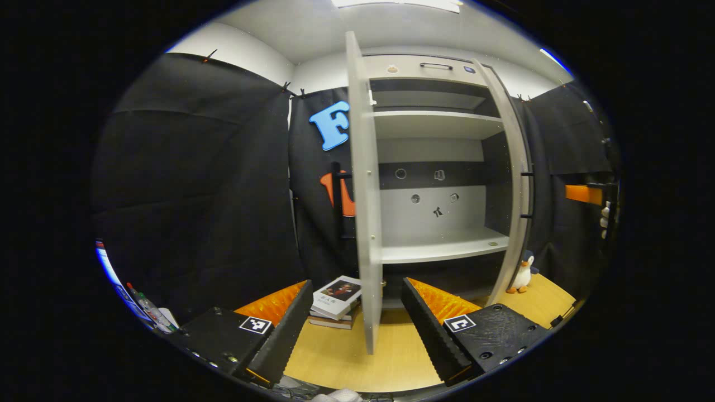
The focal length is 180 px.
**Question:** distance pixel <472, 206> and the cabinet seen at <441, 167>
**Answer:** about 23.8 centimeters

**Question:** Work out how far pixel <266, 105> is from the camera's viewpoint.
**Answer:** about 76.0 centimeters

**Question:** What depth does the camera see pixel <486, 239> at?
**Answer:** about 48.0 centimeters

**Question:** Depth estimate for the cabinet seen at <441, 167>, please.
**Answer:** about 64.5 centimeters

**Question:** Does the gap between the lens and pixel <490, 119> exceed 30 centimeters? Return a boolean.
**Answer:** true

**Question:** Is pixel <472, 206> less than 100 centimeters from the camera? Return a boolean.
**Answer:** true

